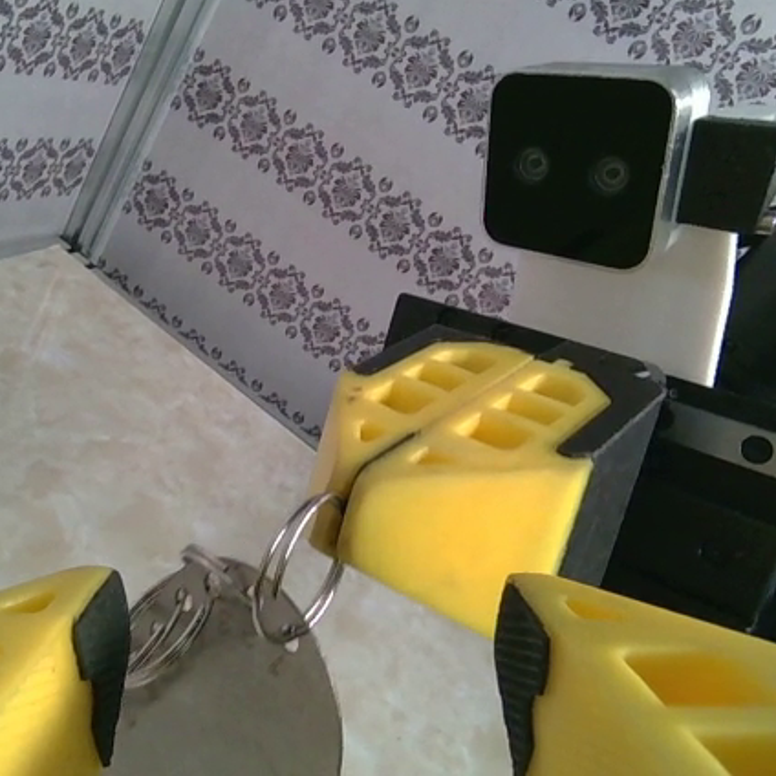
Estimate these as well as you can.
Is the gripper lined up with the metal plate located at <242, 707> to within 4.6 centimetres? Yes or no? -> Yes
